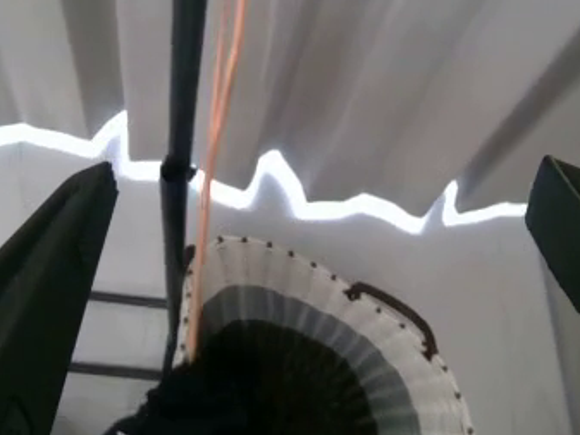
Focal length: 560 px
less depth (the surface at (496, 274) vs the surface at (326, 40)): surface at (326, 40)
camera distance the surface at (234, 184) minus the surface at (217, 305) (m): 0.33
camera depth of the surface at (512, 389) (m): 1.28
